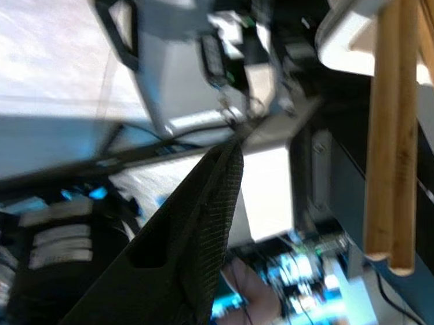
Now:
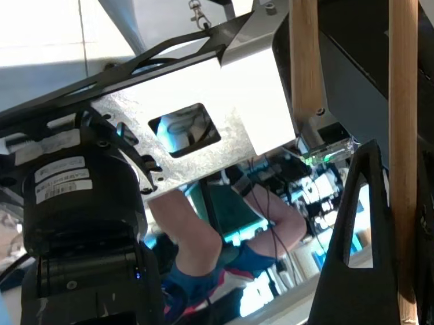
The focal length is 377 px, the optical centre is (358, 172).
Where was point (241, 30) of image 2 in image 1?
[260, 126]
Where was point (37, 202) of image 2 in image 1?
[30, 267]
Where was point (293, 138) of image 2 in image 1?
[289, 228]
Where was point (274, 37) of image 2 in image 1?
[290, 138]
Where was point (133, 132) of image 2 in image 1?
[140, 206]
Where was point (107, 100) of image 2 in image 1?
[124, 175]
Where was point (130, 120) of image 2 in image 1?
[140, 194]
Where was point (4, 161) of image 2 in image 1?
[9, 220]
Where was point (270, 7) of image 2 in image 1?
[291, 110]
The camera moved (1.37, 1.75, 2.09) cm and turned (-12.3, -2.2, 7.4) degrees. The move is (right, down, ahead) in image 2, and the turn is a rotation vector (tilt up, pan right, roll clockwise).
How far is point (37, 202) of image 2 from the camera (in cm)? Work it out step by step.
Match in image 1: (30, 267)
Lens distortion: too large to triangulate
Depth ≈ 28.9 cm
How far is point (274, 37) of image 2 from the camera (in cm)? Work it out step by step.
Match in image 1: (290, 138)
Lens distortion: small
Without the rotation = (290, 138) rotated by (12.3, 2.2, -7.4) degrees = (293, 63)
Parallax in y = 63 − 37 = 26 px
Pixels from centre = 63 − 172 = -109 px
Depth = (focal length × move down − pixels from centre × move ahead) / parallax = (377 × 1.75 − (-109) × 2.09) / 26 = (659.75 − (-227.81)) / 26 = 887.56 / 26 = 34.1 cm
